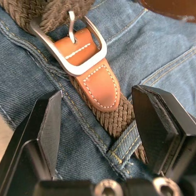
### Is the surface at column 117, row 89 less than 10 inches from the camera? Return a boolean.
true

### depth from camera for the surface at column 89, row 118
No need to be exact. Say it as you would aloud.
four inches

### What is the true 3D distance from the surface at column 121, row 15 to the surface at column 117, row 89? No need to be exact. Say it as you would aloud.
three inches

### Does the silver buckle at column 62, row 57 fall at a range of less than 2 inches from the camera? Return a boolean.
false

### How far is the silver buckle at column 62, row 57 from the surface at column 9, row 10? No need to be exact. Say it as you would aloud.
two inches

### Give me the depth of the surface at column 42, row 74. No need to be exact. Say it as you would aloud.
four inches

